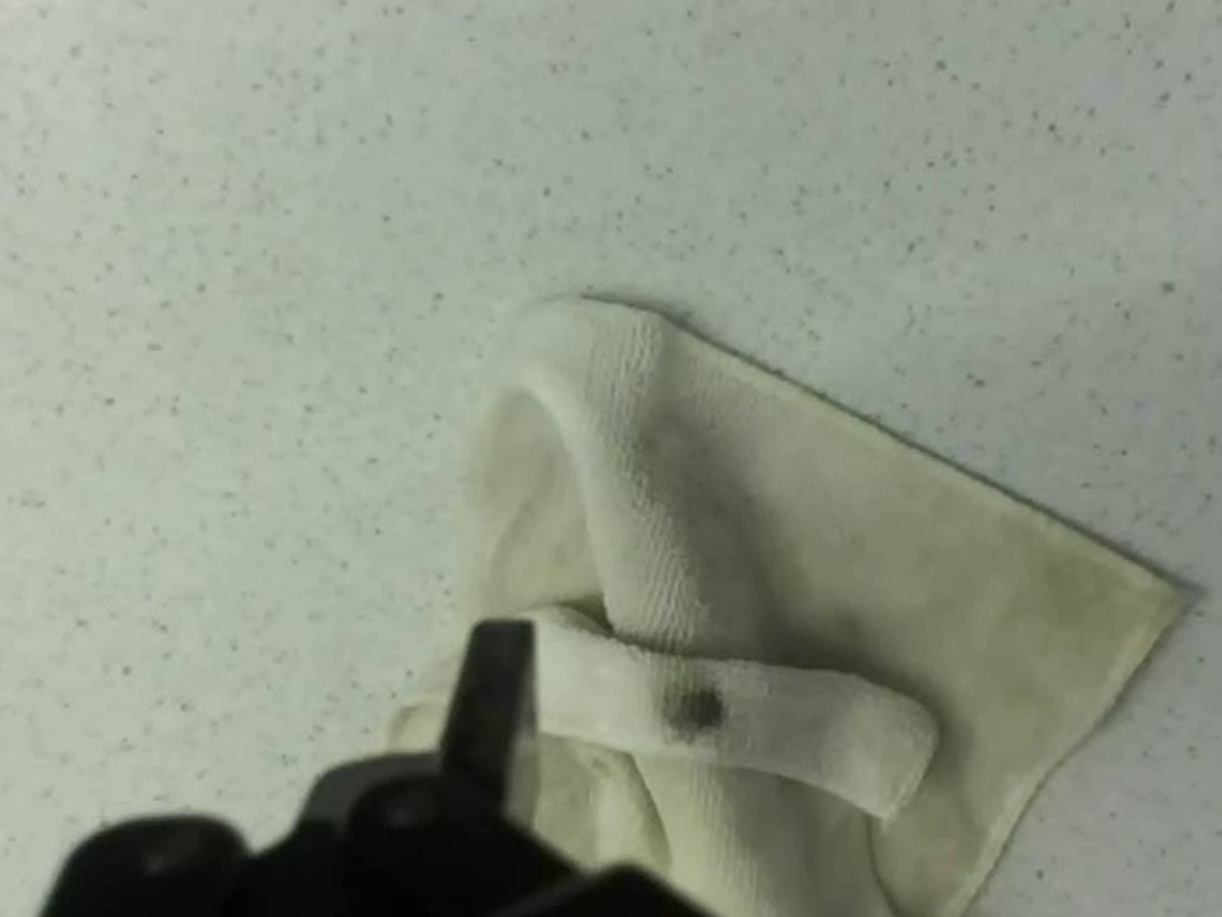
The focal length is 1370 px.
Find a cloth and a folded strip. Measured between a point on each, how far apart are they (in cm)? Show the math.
Cloth: at (666, 533), depth: about 32.1 cm
Folded strip: at (816, 730), depth: about 33.8 cm
Gap across the image: about 6.2 cm
Depth gap = 33.8 - 32.1 = 1.7 cm
Total distance = sqrt(gap across the image^2 + depth gap^2) = sqrt(6.2^2 + 1.7^2) = 6.4 cm
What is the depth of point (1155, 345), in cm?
33.4
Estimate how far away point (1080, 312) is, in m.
0.333
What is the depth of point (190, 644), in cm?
37.4
